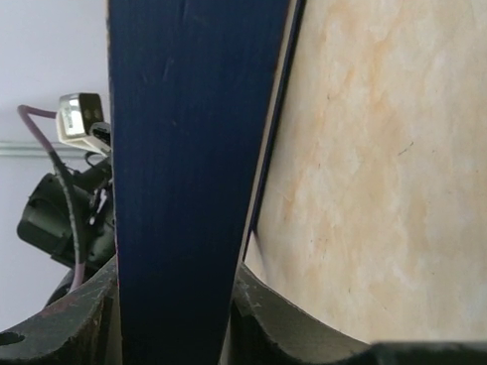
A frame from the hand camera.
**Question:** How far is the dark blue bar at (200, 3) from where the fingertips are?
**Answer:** 0.105 metres.

